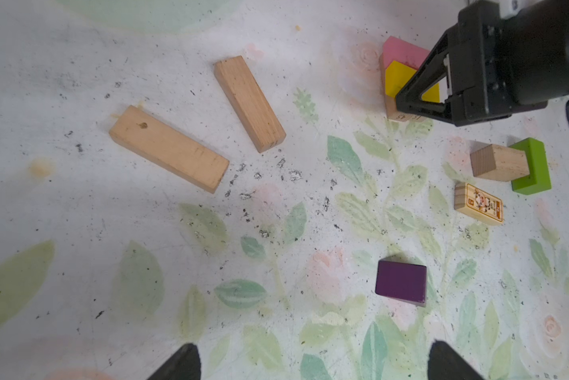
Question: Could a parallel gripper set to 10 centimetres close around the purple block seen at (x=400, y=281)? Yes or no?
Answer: Yes

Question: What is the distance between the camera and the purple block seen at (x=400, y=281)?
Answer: It's about 23.8 centimetres away.

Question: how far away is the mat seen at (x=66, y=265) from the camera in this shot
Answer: Roughly 16.8 centimetres.

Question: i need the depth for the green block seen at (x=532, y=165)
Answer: It's about 33.6 centimetres away.

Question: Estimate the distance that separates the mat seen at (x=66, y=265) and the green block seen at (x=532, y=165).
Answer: Looks like 46.4 centimetres.

